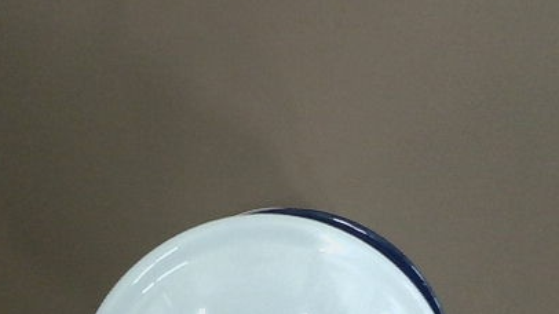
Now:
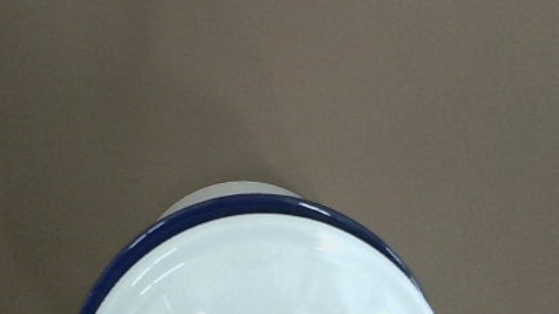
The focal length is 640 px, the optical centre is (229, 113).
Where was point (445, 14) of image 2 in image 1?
[460, 58]
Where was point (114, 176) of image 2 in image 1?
[160, 202]
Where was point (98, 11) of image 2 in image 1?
[147, 52]
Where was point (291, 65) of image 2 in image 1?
[321, 103]
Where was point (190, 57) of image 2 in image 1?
[230, 94]
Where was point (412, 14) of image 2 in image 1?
[430, 58]
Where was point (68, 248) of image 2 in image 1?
[117, 267]
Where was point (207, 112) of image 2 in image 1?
[244, 144]
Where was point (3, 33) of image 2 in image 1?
[61, 71]
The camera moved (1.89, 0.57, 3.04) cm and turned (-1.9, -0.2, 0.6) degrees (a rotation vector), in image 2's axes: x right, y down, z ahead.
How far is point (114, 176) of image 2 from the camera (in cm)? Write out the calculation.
Same point in image 1: (160, 202)
Lens distortion: small
With the camera's turn undone = (160, 202) rotated by (1.9, 0.2, -0.6) degrees = (163, 181)
Parallax in x = 163 − 114 = 49 px
Pixels from centre = 163 − 229 = -66 px
Depth = (focal length × move right − pixels from centre × move ahead) ÷ parallax = (640 × 1.89 − (-66) × 3.04) ÷ 49 = (1209.6 − (-200.64)) ÷ 49 = 1410.24 ÷ 49 = 28.8 cm
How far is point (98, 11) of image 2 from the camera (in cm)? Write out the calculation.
Same point in image 1: (147, 52)
Lens distortion: small
With the camera's turn undone = (147, 52) rotated by (1.9, 0.2, -0.6) degrees = (148, 31)
Parallax in x = 148 − 98 = 50 px
Pixels from centre = 148 − 229 = -81 px
Depth = (focal length × move right − pixels from centre × move ahead) ÷ parallax = (640 × 1.89 − (-81) × 3.04) ÷ 50 = (1209.6 − (-246.24)) ÷ 50 = 1455.84 ÷ 50 = 29.1 cm
